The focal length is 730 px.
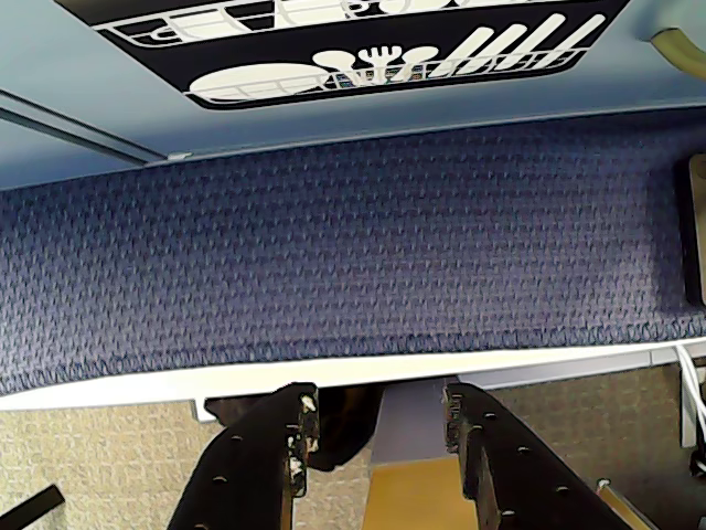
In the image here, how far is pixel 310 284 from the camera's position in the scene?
353 millimetres

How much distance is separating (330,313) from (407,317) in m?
0.038

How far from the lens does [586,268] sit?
35.2 cm

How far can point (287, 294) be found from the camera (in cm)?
35.4

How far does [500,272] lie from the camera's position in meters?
0.351

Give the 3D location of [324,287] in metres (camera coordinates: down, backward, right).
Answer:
(0.013, -0.353, -0.026)

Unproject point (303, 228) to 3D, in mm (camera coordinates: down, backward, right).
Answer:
(-16, -350, -36)

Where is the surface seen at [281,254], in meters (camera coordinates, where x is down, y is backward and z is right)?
(-0.003, -0.351, -0.047)

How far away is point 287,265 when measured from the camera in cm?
35.2

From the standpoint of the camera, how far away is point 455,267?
13.83 inches

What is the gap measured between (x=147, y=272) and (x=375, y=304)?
114 millimetres

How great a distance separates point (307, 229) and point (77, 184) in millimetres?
116

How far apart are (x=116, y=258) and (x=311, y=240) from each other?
9.8cm

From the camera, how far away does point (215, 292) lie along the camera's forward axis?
1.162 ft

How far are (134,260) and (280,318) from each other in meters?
0.078

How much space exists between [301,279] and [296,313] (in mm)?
17

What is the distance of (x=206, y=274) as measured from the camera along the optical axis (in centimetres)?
35.3

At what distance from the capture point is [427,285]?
352 millimetres
